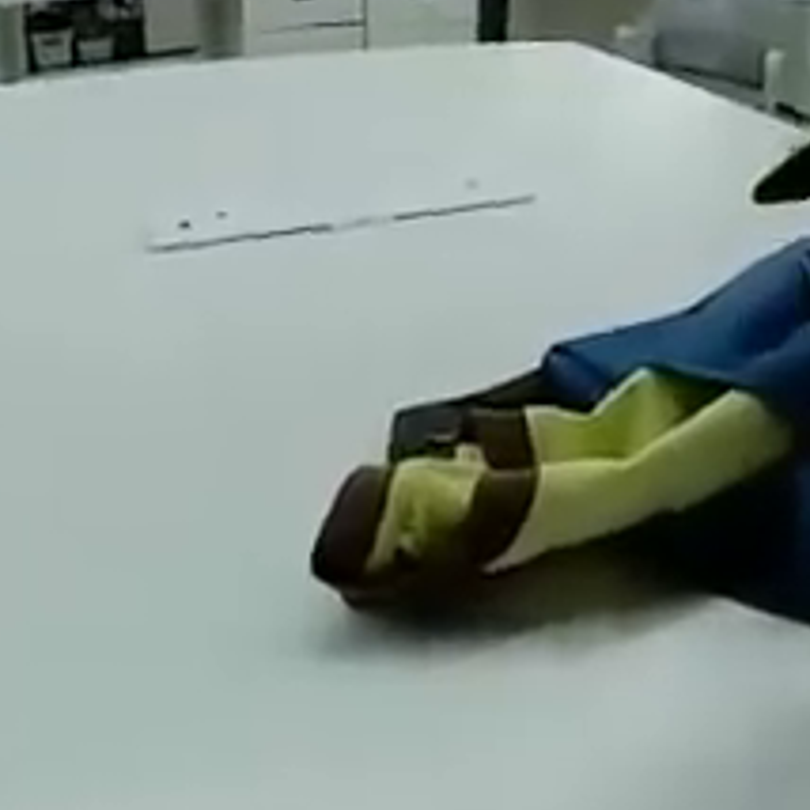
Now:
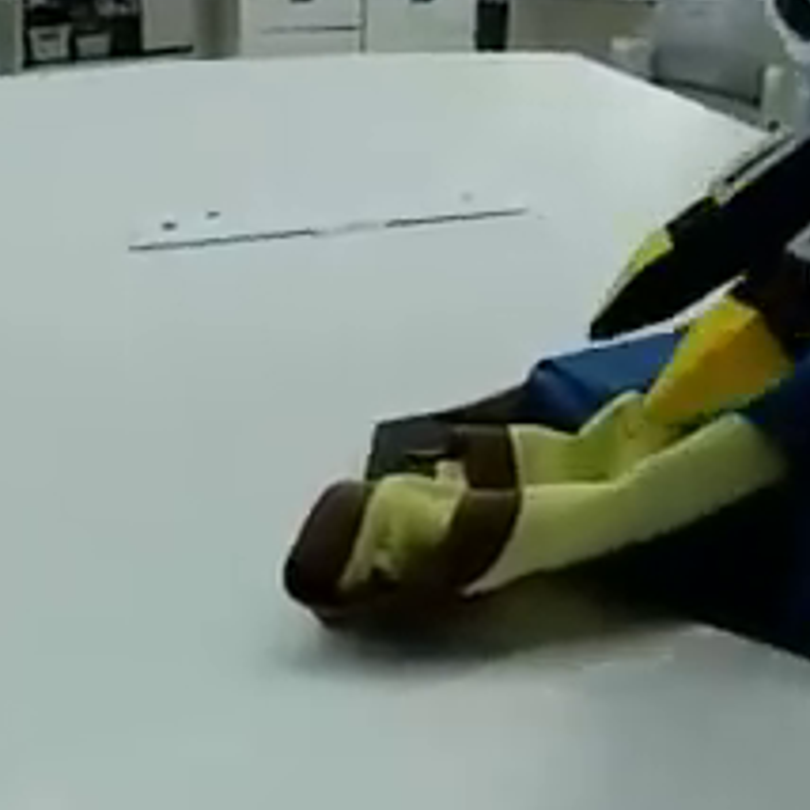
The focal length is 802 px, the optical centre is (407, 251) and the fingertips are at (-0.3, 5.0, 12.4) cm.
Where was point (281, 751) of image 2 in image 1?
[309, 732]
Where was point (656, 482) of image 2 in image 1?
[669, 459]
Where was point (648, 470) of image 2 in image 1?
[661, 448]
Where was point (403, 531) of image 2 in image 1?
[425, 513]
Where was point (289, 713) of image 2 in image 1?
[316, 695]
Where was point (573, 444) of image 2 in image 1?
[587, 424]
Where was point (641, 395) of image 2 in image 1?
[653, 374]
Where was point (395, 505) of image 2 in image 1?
[416, 487]
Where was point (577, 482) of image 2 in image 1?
[592, 460]
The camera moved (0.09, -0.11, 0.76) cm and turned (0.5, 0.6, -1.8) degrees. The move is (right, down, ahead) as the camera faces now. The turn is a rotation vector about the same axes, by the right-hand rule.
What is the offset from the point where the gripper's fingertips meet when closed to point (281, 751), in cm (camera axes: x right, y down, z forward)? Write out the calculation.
Same point in image 1: (309, 732)
Lens distortion: too large to triangulate
Estimated depth ~ 20.2 cm
Right of the camera ~ -3.7 cm
Down from the camera ~ 14.8 cm
Offset = (right, down, depth) - fingertips = (-3.7, 14.8, 20.2) - (-0.3, 5.0, 12.4) = (-3.4, 9.8, 7.8) cm
Would closing now pinch that exact spot? no
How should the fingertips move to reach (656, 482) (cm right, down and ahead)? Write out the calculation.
Same point in image 1: (669, 459)
Lens distortion: too large to triangulate
Estimated depth ~ 24.5 cm
Right of the camera ~ 8.1 cm
Down from the camera ~ 7.6 cm
Offset = (right, down, depth) - fingertips = (8.1, 7.6, 24.5) - (-0.3, 5.0, 12.4) = (8.4, 2.6, 12.1) cm
Would closing now pinch that exact spot? no
